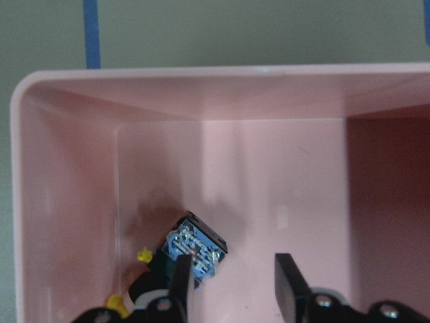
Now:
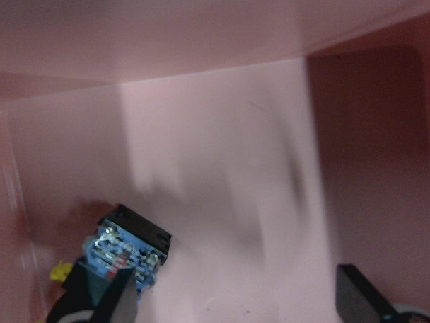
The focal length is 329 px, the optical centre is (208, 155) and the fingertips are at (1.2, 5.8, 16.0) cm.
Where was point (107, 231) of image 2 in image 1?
[185, 228]
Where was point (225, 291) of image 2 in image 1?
[262, 294]
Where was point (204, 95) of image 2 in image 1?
[264, 137]
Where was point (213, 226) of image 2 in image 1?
[259, 240]
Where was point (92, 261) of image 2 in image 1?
[171, 249]
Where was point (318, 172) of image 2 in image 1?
[347, 210]
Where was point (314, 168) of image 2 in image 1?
[344, 206]
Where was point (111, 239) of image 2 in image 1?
[187, 235]
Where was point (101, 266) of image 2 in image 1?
[178, 255]
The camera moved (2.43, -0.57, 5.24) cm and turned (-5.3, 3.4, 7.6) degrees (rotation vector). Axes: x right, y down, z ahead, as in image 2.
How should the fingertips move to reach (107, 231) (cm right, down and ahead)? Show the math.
Match in image 1: (185, 228)
Lens distortion: small
Without the rotation = (185, 228) rotated by (5.3, -3.4, -7.6) degrees = (174, 201)
Disparity in x = 174 - 107 = 67 px
Pixels from centre = 174 - 208 = -34 px
Depth = (focal length * move right - pixels from centre * move ahead) / disparity = (329 * 2.43 - (-34) * 5.24) / 67 = (799.47 - (-178.16)) / 67 = 977.63 / 67 = 14.6 cm
Right of the camera = (x - centre x) * depth / focal length = (107 - 208) * 14.6 / 329 = -4.5 cm
Down from the camera = (y - centre y) * depth / focal length = (231 - 155) * 14.6 / 329 = 3.4 cm
Offset = (right, down, depth) - fingertips = (-4.5, 3.4, 14.6) - (1.2, 5.8, 16.0) = (-5.7, -2.4, -1.4) cm
Would the fingertips close on that exact spot? no
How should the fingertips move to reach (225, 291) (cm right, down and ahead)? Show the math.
Match in image 1: (262, 294)
Lens distortion: small
Without the rotation = (262, 294) rotated by (5.3, -3.4, -7.6) degrees = (256, 252)
Disparity in y = 252 - 291 = -39 px
Pixels from centre = 252 - 155 = 97 px
Depth = (focal length * move down - pixels from centre * move ahead) / disparity = (329 * (-0.57) - 97 * 5.24) / (-39) = (-187.53 - 508.28) / (-39) = -695.81 / (-39) = 17.8 cm
Right of the camera = (x - centre x) * depth / focal length = (225 - 208) * 17.8 / 329 = 0.9 cm
Down from the camera = (y - centre y) * depth / focal length = (291 - 155) * 17.8 / 329 = 7.4 cm
Offset = (right, down, depth) - fingertips = (0.9, 7.4, 17.8) - (1.2, 5.8, 16.0) = (-0.3, 1.6, 1.8) cm
Would the fingertips close on that exact spot? no
